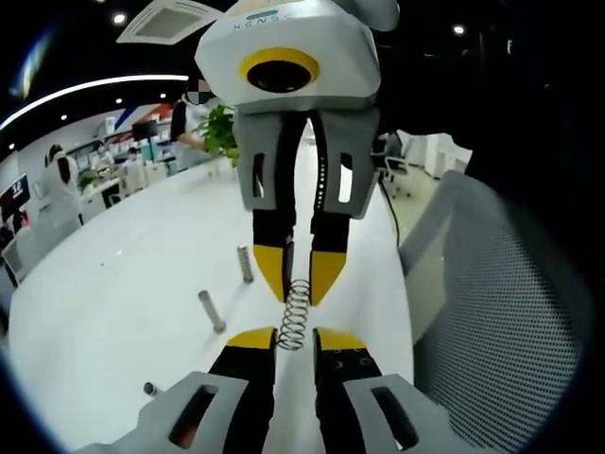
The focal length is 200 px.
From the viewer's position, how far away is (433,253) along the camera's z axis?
24.9 centimetres

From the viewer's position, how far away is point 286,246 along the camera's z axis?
0.125 m

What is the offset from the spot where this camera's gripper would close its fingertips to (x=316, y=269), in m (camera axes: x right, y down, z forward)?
(0.006, -0.037, 0.005)

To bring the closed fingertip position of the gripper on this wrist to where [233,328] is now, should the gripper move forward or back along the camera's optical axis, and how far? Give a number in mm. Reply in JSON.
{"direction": "forward", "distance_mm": 85}

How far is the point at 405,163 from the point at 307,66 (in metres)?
3.680

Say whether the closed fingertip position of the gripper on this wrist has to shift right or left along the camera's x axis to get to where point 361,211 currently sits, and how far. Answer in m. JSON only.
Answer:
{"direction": "right", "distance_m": 0.031}

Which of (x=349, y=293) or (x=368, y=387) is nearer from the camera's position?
(x=368, y=387)

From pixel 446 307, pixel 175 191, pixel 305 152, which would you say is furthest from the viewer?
pixel 305 152

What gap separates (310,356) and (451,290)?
0.183 m

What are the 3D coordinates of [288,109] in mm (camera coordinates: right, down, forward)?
(-6, -68, 95)

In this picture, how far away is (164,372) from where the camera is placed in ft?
0.449

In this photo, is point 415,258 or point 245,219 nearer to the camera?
point 415,258

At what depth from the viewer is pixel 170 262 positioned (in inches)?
12.11

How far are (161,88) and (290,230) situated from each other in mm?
5555

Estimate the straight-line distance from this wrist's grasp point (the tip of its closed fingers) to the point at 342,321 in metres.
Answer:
0.110

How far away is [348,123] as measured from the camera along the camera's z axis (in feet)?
0.310

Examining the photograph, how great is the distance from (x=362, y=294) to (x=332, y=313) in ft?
0.165

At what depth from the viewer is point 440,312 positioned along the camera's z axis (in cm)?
18.9

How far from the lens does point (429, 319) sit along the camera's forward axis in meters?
0.204

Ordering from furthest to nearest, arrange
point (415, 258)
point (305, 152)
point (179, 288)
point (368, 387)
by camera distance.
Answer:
1. point (305, 152)
2. point (415, 258)
3. point (179, 288)
4. point (368, 387)

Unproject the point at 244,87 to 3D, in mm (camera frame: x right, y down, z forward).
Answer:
(-23, -61, 65)

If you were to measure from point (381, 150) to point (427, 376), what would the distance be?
3525 millimetres

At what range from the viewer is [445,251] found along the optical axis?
222 mm

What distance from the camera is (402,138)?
3.079 m

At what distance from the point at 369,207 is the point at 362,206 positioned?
0.398 m

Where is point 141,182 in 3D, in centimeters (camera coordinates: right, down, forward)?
(-204.1, -66.5, 191.2)

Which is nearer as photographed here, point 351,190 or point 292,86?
point 292,86
